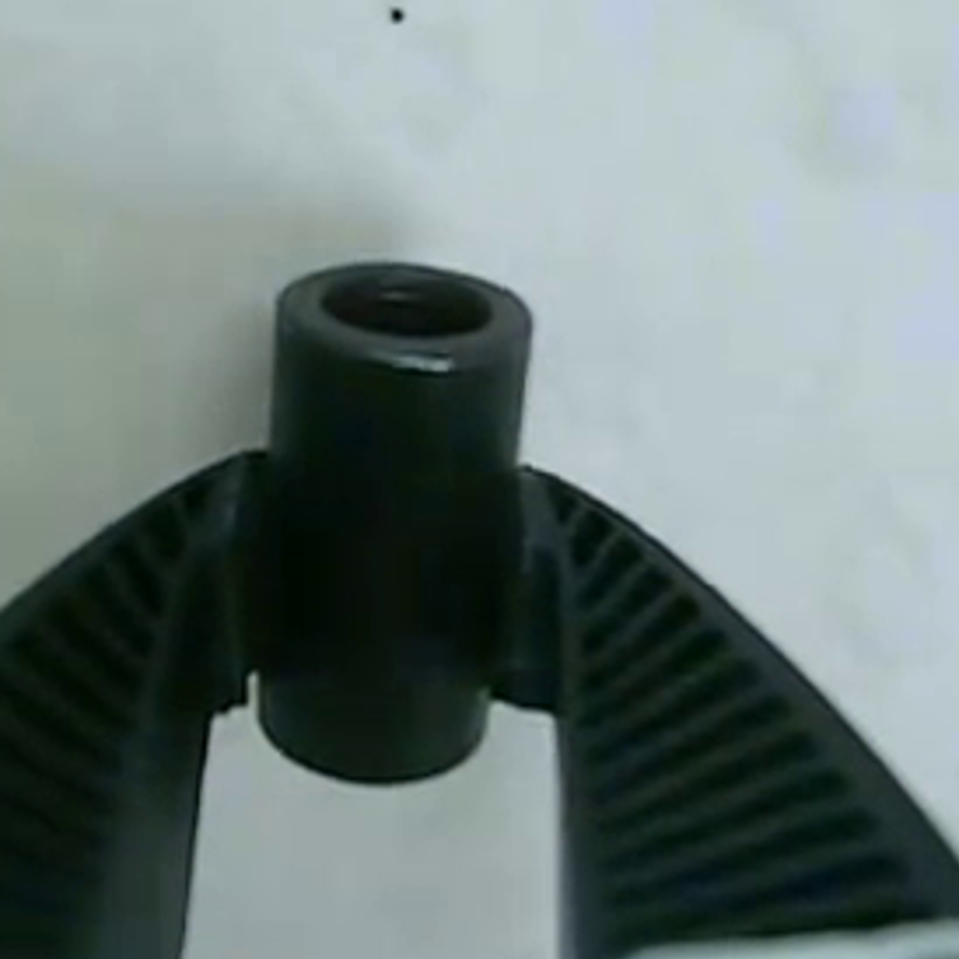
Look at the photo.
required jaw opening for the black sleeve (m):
0.020
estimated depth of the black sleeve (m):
0.112
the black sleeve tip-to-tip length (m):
0.040
